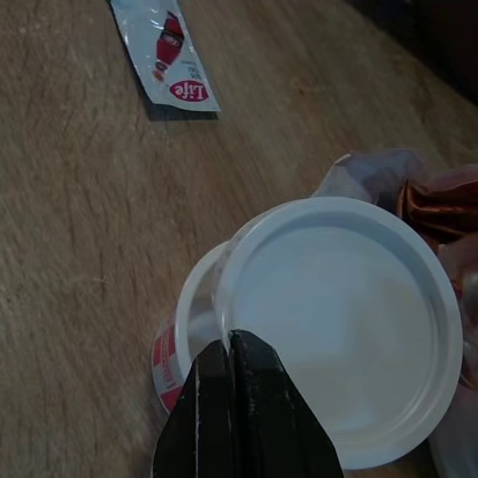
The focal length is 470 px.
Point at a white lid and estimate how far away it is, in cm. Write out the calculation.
Position in the image: (328, 277)
Endpoints: (261, 218), (440, 418)
Apparent size = √((440 - 261)² + (418 - 218)²) = 268 px
Physical size ≈ 6.8 cm
Distance = focal length × physical size / apparent size = 470 × 6.8 / 268 = 11.9 cm
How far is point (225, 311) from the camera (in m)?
0.11
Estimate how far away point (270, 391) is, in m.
0.08
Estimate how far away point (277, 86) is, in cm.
27.5
